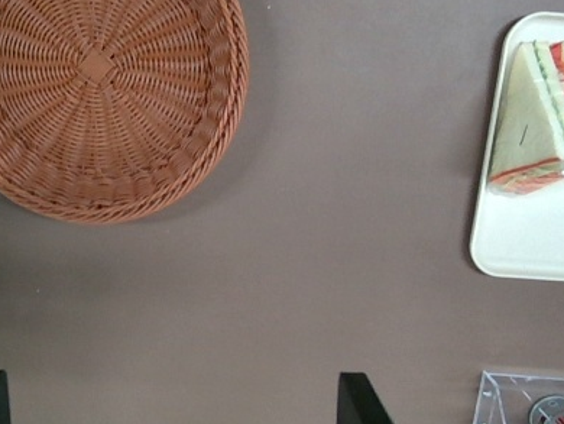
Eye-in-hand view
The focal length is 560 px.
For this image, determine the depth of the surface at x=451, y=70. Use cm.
57.2 cm from the camera.
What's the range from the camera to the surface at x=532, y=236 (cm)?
Its depth is about 61.6 cm.
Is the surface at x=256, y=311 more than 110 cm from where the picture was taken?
no
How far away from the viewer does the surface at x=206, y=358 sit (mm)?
622 mm.
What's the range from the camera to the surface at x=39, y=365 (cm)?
It's roughly 61.0 cm from the lens.
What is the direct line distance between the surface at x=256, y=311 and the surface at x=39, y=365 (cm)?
Around 25.4 cm.
